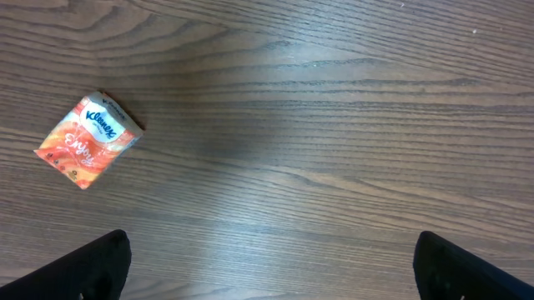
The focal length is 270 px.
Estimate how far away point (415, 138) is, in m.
0.279
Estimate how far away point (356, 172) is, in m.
0.286
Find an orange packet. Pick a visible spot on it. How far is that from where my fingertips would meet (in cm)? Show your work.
Where the fingertips would meet: at (265, 246), depth ~ 9.5 cm
Orange packet: at (97, 132), depth ~ 23.0 cm
Ahead = object depth - fingertip depth = 23.0 - 9.5 = 13.5 cm
Right of the fingertips ~ -14.6 cm
Down from the fingertips ~ -5.0 cm
Total distance = sqrt(ahead**2 + right**2 + down**2) = sqrt(13.5**2 + (-14.6)**2 + (-5.0)**2) = 20.5 cm
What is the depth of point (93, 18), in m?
0.227
